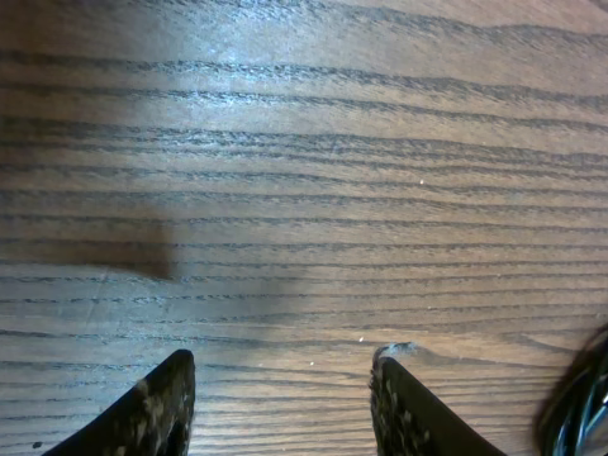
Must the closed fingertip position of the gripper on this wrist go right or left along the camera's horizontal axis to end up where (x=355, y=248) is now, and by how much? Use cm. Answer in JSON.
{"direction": "right", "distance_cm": 2.0}

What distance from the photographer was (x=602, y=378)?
0.675 ft

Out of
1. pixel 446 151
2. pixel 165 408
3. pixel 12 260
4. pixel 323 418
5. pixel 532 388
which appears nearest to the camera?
pixel 165 408

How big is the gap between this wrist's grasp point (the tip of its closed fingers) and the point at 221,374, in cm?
4.1

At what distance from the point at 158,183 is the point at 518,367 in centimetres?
18.1

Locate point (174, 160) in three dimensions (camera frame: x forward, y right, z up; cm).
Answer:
(9.9, -3.2, 1.6)

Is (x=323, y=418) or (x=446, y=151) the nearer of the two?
(x=446, y=151)

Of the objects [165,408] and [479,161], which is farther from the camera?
[479,161]

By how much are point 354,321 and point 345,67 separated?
81mm

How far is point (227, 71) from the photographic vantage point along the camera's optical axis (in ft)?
0.32

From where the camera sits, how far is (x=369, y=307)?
0.465ft

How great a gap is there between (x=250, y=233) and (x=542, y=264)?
0.13 metres

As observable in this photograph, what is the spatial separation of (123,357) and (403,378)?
7.8cm

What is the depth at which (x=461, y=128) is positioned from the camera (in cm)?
12.9

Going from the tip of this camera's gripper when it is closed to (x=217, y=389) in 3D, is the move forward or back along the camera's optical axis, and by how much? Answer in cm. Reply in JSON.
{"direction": "forward", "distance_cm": 3.5}

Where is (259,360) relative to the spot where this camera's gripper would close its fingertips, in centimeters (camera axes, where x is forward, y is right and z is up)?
(3.7, -1.0, -0.9)

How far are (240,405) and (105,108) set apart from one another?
10.0cm

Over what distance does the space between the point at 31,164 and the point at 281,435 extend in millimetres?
120

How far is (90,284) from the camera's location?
10.2 cm

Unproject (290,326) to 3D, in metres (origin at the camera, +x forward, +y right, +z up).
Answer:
(0.132, -0.004, -0.031)

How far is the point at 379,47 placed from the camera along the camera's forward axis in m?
0.11

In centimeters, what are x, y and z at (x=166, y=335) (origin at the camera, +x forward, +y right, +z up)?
(11.6, -3.9, -3.0)

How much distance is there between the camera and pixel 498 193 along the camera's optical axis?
14.5 cm

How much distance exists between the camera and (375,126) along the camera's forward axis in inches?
4.60

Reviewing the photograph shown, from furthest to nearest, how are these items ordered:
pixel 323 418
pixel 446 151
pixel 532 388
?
pixel 532 388 → pixel 323 418 → pixel 446 151

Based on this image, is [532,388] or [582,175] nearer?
[582,175]

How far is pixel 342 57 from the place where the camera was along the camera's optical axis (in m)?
0.11
